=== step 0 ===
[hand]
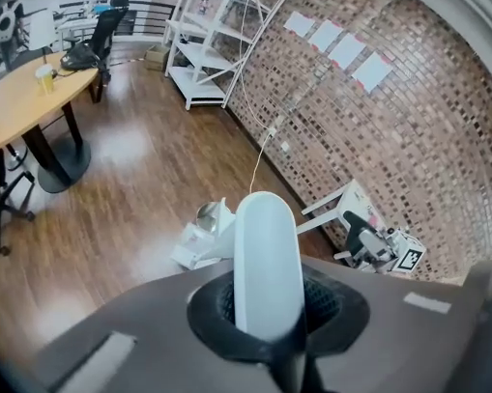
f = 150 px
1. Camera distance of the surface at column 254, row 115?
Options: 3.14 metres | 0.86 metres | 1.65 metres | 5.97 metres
1.65 metres
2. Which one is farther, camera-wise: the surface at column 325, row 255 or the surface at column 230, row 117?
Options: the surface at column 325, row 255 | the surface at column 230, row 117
the surface at column 230, row 117
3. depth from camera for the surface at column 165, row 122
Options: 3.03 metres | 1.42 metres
1.42 metres
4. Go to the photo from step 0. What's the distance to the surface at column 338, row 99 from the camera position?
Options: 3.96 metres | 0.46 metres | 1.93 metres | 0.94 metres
0.94 metres
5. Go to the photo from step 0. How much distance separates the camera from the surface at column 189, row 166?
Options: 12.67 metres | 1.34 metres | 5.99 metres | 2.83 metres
1.34 metres
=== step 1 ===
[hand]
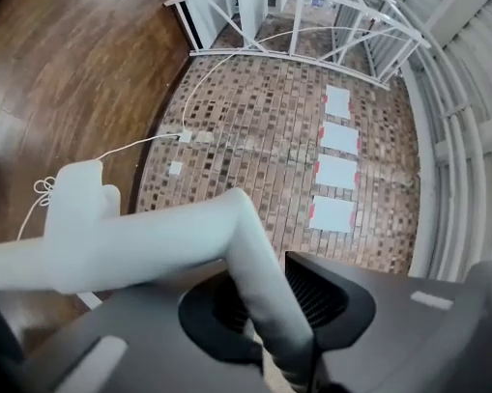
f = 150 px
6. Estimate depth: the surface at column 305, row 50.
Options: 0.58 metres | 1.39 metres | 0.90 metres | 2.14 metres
0.90 metres
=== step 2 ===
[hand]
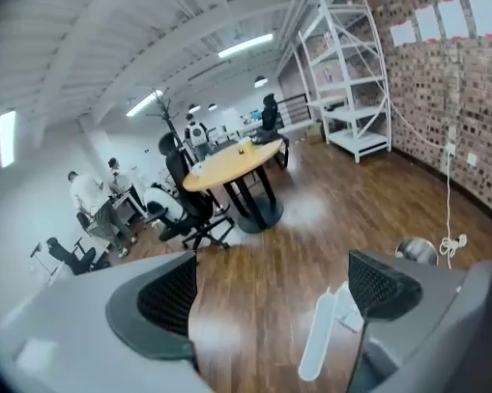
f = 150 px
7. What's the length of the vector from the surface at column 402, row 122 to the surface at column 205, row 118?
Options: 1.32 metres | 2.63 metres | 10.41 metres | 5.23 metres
5.23 metres
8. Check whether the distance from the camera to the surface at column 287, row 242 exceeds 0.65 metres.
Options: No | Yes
Yes
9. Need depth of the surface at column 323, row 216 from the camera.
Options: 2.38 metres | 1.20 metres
1.20 metres
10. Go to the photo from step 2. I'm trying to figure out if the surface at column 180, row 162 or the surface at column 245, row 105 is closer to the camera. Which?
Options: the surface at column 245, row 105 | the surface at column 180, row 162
the surface at column 180, row 162
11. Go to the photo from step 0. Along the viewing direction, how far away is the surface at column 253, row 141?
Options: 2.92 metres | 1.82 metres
1.82 metres
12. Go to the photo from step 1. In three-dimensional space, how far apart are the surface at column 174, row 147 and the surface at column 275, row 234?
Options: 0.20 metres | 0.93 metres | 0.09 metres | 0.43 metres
0.93 metres
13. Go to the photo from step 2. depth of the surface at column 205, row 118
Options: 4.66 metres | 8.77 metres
4.66 metres
